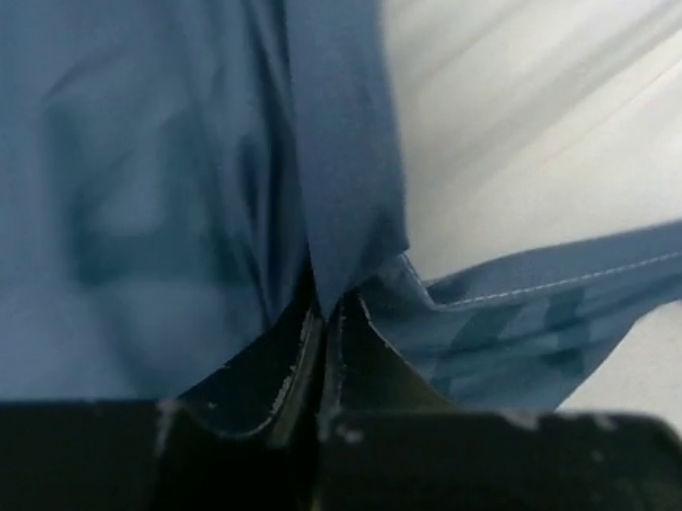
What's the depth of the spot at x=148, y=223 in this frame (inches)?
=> Approximately 8.2 in.
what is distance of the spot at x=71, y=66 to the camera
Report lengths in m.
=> Somewhere near 0.194 m.
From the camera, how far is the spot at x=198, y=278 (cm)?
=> 21.3 cm, roughly.
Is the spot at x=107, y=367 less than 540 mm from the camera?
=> Yep
